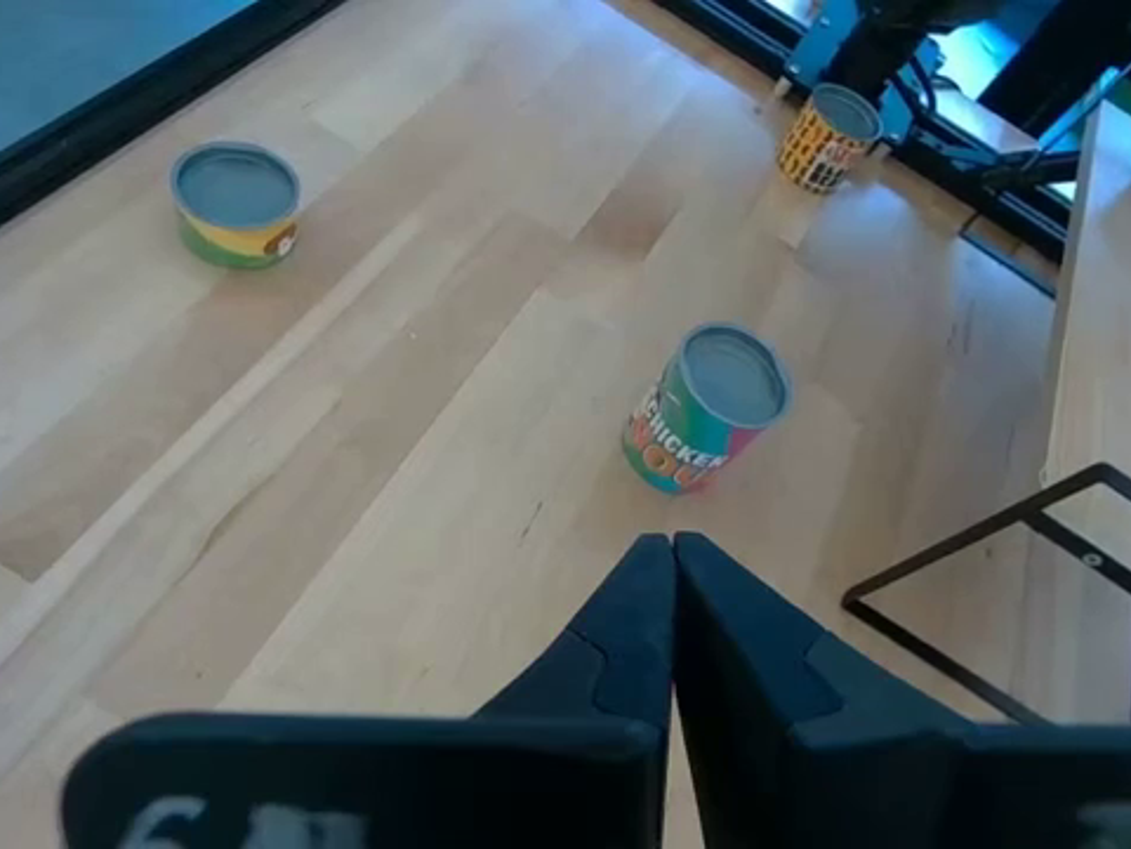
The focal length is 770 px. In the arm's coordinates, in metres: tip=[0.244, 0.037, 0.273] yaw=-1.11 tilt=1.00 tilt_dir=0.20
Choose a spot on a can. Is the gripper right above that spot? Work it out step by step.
Can: at (719, 397)
Going straight down, the gripper lands at: (382, 819)
Gap right in the image ≈ 0.130 m
Gap up in the image ≈ 0.191 m
Image right, in the arm's axes = (cos(yaw), sin(yaw)) = (cos(-1.11), sin(-1.11)) = (0.445, -0.896)
Image up, in the arm's axes = (-sin(yaw), cos(yaw)) = (0.896, 0.445)
Move = gap right × image right + gap up × image up = 0.130 × (0.445, -0.896) + 0.191 × (0.896, 0.445) = (0.229, -0.031) m
Goal = tip + move = (0.244, 0.037) + (0.229, -0.031) = (0.473, 0.006) m
Length of the move = √(0.229² + (-0.031)²) = 0.231 m
Lined up (within 0.02 m)? 0.231 ≥ 0.02, so no
